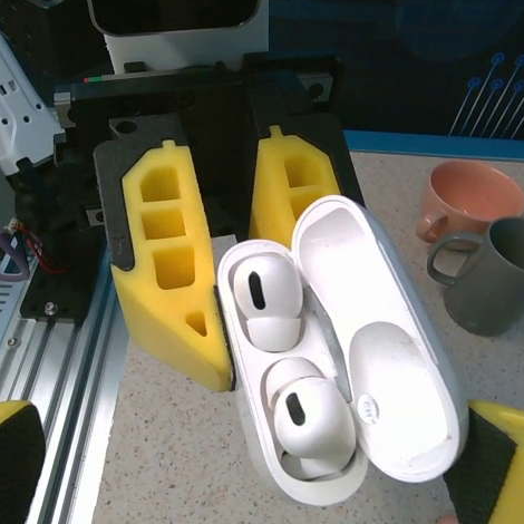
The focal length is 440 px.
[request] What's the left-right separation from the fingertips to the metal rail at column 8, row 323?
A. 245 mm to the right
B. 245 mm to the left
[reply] B
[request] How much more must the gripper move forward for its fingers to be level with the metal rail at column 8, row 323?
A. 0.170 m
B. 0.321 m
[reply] B
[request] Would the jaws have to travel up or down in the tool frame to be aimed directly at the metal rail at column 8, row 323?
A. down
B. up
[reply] A
